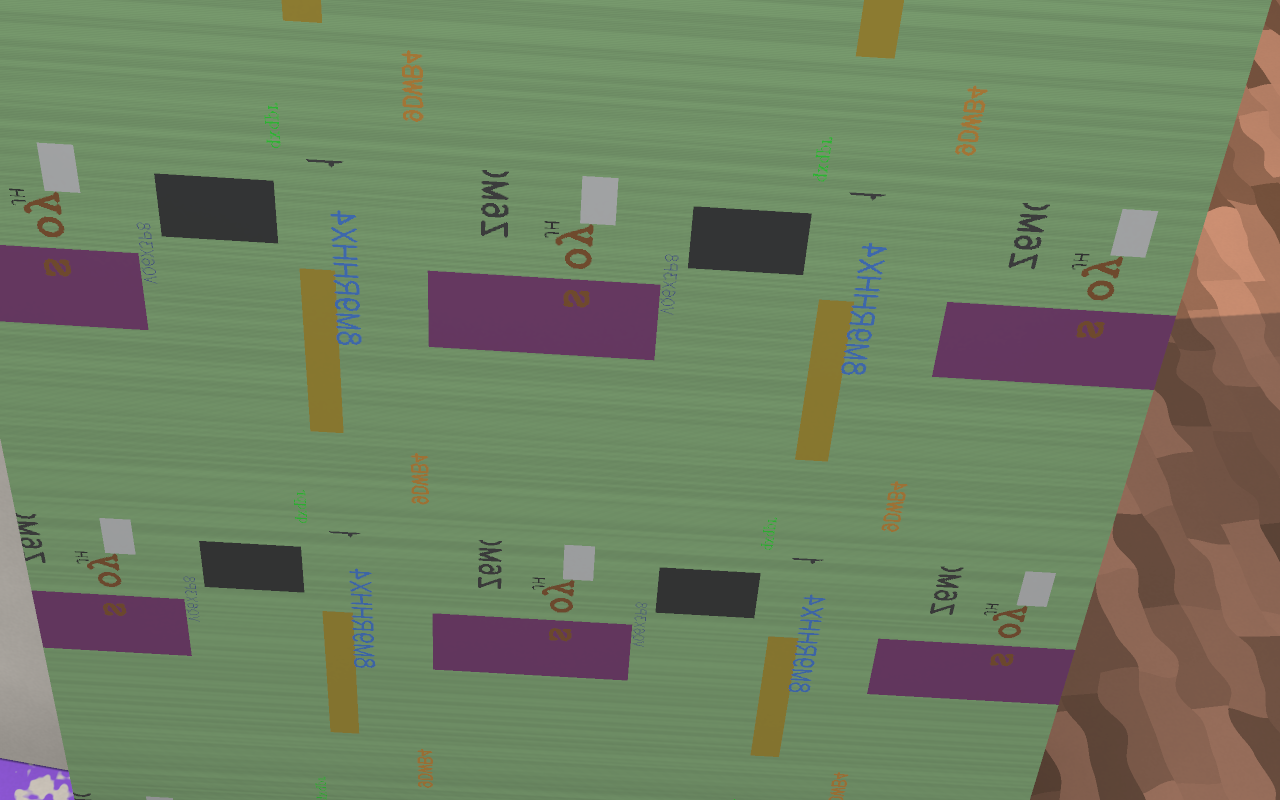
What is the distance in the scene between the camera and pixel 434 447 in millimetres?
384

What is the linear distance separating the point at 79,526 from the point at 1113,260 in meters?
0.193

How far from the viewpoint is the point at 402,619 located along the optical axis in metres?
0.416

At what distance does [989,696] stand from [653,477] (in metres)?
0.090

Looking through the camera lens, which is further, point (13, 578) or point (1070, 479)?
point (13, 578)

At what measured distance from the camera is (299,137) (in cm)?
33.8

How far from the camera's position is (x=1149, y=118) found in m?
0.331

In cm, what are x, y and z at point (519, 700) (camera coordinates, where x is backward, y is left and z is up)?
(-43.2, 2.4, -6.0)

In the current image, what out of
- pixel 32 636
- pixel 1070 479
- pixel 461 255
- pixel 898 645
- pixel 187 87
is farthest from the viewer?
pixel 32 636

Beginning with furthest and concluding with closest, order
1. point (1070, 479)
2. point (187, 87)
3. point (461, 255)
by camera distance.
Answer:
point (1070, 479), point (461, 255), point (187, 87)

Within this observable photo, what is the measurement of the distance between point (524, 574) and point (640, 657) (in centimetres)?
3.2

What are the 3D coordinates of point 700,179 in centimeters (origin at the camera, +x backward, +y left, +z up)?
(-34.1, -1.0, 3.5)

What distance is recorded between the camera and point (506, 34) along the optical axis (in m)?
0.324

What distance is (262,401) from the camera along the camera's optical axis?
0.377m

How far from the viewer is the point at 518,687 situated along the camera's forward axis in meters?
0.430

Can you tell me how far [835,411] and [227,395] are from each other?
10.6 centimetres

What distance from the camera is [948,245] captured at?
13.75 inches

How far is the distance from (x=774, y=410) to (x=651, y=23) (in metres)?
0.082

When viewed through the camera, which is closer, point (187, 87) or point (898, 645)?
point (187, 87)

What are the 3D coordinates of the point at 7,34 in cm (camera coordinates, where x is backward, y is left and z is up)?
(-32.6, 9.5, 5.5)

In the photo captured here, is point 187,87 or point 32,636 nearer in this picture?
point 187,87

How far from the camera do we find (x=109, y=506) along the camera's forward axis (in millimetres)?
397
